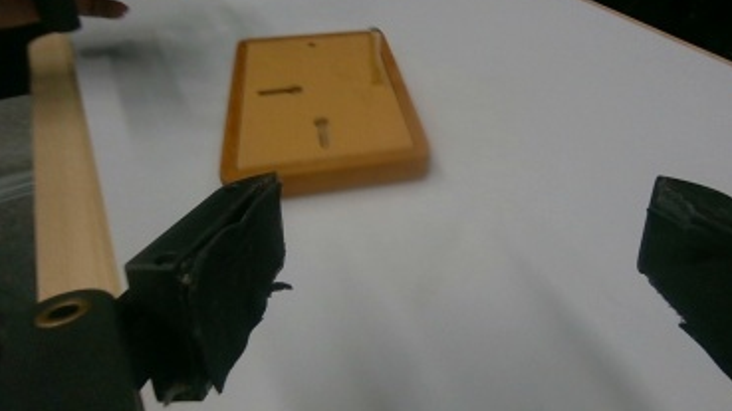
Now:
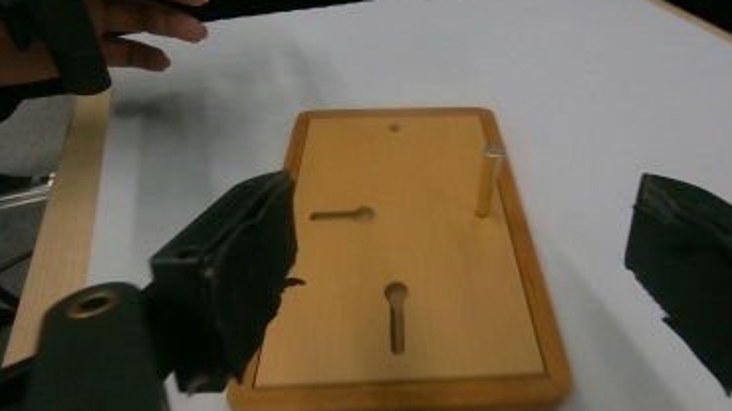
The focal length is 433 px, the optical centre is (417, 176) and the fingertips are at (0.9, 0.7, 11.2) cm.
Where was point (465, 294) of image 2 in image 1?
[365, 120]
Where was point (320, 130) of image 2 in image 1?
[256, 48]
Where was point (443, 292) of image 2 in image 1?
[351, 120]
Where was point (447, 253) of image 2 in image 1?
[353, 103]
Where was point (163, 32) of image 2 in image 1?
out of view
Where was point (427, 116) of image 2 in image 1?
[334, 36]
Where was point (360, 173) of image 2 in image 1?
[289, 69]
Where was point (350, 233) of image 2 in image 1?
[287, 100]
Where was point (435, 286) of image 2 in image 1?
[346, 119]
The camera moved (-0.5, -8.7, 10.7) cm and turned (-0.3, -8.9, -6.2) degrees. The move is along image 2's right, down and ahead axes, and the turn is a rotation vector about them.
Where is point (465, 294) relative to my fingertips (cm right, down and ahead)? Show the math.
In image 1: (365, 120)
Lens distortion: small
Without the rotation = (365, 120) rotated by (0.3, 8.9, 6.2) degrees = (439, 116)
Shift in y = 116 - 294 = -178 px
Pixels from centre = 116 - 176 = -60 px
Depth = (focal length * move down - pixels from centre * move ahead) / shift = (433 * (-8.7) - (-60) * 10.7) / (-178) = (-3767.1 - (-642)) / (-178) = -3125.1 / (-178) = 17.6 cm
Right of the camera = (x - centre x) * depth / focal length = (465 - 417) * 17.6 / 433 = 2.0 cm
Down from the camera = (y - centre y) * depth / focal length = (294 - 176) * 17.6 / 433 = 4.8 cm
From the fingertips = (right, down, depth) - fingertips = (2.0, 4.8, 17.6) - (0.9, 0.7, 11.2) = (1.1, 4.1, 6.4) cm
Between the fingers? no
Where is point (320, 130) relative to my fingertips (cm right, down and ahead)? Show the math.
In image 1: (256, 48)
Lens distortion: small
Without the rotation = (256, 48) rotated by (0.3, 8.9, 6.2) degrees = (343, 38)
Shift in y = 38 - 130 = -92 px
Pixels from centre = 38 - 176 = -138 px
Depth = (focal length * move down - pixels from centre * move ahead) / shift = (433 * (-8.7) - (-138) * 10.7) / (-92) = (-3767.1 - (-1476.6)) / (-92) = -2290.5 / (-92) = 24.9 cm
Right of the camera = (x - centre x) * depth / focal length = (320 - 417) * 24.9 / 433 = -5.6 cm
Down from the camera = (y - centre y) * depth / focal length = (130 - 176) * 24.9 / 433 = -2.6 cm
From the fingertips = (right, down, depth) - fingertips = (-5.6, -2.6, 24.9) - (0.9, 0.7, 11.2) = (-6.5, -3.3, 13.7) cm
Between the fingers? no
